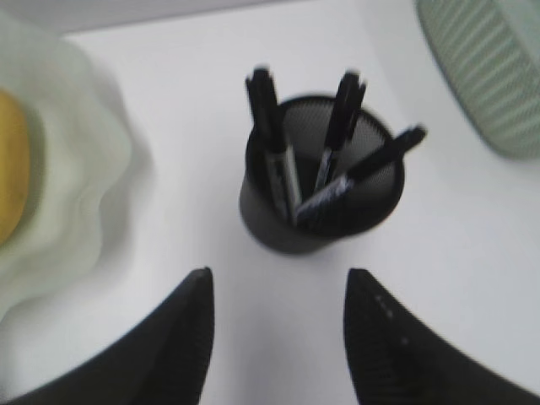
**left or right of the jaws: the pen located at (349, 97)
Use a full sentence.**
The pen located at (349, 97) lies to the gripper's right.

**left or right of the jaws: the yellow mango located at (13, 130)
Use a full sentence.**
The yellow mango located at (13, 130) lies to the gripper's left.

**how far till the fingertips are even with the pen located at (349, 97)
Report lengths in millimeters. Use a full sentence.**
Projected onto the approach axis, the distance from the fingertips to the pen located at (349, 97) comes to 105 millimeters.

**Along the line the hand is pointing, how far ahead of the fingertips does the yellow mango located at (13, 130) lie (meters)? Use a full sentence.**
Counting only the direction the gripper points, the yellow mango located at (13, 130) is ahead of the jaw tips by 0.148 meters.

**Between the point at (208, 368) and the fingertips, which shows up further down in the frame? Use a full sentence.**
The point at (208, 368) is further down in the frame.

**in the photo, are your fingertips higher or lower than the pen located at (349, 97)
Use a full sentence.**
The fingertips are lower in the photo.

